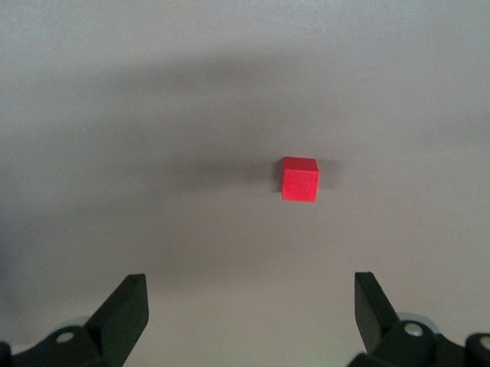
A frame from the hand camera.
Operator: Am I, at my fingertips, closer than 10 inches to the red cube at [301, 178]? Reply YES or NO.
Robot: YES
